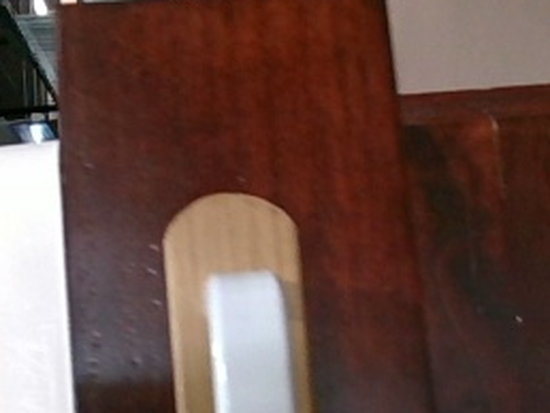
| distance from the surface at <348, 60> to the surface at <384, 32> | 11 mm. |
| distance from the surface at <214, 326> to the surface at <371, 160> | 59 mm. |
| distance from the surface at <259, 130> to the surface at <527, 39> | 255 mm. |
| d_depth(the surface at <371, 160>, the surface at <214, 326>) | 38 mm. |
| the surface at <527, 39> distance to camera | 404 mm. |
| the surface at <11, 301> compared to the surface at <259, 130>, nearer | The surface at <259, 130>. |
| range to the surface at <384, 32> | 195 mm. |
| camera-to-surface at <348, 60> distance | 192 mm. |
